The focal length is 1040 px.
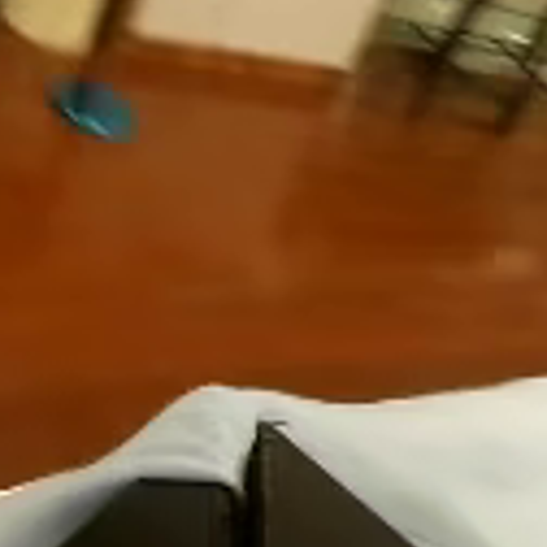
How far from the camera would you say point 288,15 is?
228.8 cm

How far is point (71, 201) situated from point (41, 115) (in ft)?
0.709

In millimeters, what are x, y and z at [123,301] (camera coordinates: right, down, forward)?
(-189, 36, 1313)

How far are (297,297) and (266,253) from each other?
105mm

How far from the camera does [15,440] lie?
1.027 meters

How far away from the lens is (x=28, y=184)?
143.1 centimetres

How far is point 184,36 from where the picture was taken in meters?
2.145

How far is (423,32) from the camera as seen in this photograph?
8.804 feet

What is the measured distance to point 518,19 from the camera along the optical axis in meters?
2.799

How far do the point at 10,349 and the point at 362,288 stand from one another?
2.157ft

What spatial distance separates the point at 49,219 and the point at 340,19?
1212 millimetres

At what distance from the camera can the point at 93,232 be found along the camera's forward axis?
1.415 m

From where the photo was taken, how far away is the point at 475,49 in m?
2.781

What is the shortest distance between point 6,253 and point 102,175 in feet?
0.986

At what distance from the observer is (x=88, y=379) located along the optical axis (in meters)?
1.155

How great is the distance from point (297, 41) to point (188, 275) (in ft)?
3.496

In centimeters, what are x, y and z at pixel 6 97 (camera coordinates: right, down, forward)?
(-40.6, -26.8, 158.8)

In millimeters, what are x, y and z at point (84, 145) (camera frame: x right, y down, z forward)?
(-288, -195, 1590)
